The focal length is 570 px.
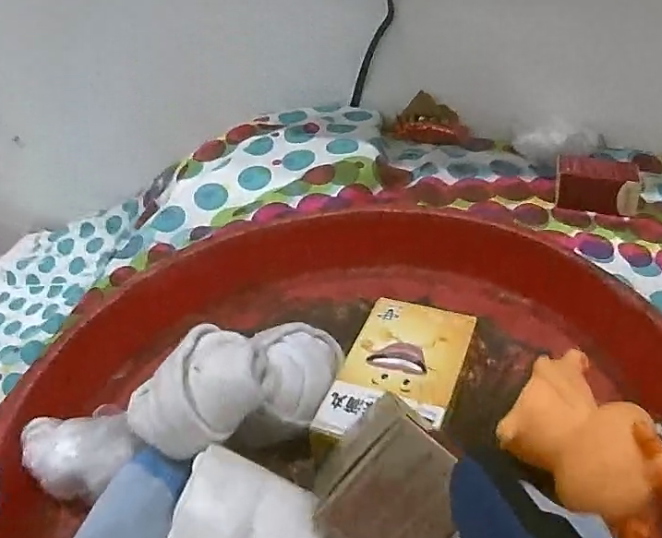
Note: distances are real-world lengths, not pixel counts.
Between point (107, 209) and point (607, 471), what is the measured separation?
24.07 inches

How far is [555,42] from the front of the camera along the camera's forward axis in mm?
406

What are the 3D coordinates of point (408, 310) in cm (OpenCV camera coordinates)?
(3.8, 2.0, 27.2)

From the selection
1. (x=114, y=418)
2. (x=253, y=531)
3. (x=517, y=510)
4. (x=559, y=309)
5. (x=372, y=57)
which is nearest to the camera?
(x=517, y=510)

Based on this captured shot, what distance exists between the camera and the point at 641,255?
0.334 meters

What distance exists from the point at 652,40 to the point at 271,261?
34.8 centimetres

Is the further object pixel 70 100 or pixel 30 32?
pixel 70 100

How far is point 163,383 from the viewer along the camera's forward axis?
19.4cm

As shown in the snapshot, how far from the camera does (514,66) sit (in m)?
0.430

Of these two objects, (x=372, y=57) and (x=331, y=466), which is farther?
(x=372, y=57)

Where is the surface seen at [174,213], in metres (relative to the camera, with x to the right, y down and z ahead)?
(-0.110, -0.040, 0.393)

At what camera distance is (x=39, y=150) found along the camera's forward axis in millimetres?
643

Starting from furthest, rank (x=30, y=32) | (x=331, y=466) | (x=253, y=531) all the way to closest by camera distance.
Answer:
(x=30, y=32) → (x=331, y=466) → (x=253, y=531)

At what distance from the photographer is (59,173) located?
2.153ft

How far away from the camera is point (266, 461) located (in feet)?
0.801

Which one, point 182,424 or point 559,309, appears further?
point 559,309

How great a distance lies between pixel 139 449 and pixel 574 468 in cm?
16.8

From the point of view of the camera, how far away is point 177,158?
59.1cm

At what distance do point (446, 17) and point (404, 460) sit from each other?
1.226 feet

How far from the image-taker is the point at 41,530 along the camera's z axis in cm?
21.4

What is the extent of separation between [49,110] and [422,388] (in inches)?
22.34

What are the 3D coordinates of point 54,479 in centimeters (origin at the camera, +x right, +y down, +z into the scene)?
(-11.3, 8.9, 20.7)

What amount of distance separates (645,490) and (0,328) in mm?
627
